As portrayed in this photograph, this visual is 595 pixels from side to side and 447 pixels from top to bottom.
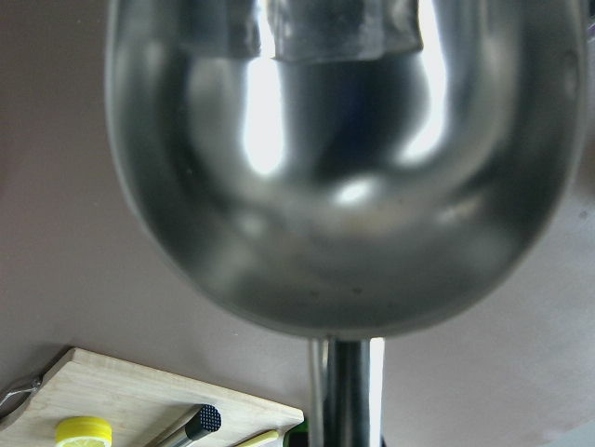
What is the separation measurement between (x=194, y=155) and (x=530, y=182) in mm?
162

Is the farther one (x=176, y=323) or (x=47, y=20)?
(x=176, y=323)

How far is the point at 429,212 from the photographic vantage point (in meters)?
0.137

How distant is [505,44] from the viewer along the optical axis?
0.148 metres

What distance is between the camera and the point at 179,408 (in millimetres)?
506

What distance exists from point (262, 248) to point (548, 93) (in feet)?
0.431

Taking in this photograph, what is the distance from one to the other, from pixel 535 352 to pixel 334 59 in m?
0.637

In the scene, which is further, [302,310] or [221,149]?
[221,149]

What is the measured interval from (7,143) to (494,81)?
0.286 m

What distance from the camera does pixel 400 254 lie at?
131 mm

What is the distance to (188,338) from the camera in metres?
0.448

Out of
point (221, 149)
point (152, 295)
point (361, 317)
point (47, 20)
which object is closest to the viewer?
point (361, 317)

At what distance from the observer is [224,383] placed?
1.702 feet

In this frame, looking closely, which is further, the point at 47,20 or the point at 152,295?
the point at 152,295

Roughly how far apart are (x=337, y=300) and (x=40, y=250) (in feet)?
0.998

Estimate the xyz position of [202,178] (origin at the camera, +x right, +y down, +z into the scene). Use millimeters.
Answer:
(-33, -15, 145)

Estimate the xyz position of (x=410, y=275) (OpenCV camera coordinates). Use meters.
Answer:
(0.034, 0.016, 0.132)

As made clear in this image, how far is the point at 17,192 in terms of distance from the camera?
0.301m

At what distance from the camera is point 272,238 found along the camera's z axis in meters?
0.133

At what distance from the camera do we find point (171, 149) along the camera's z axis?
0.490ft

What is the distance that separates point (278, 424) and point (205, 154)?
531 mm

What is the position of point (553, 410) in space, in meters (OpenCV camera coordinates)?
(0.483, 0.356, 0.810)

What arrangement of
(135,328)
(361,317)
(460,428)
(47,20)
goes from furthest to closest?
(460,428)
(135,328)
(47,20)
(361,317)
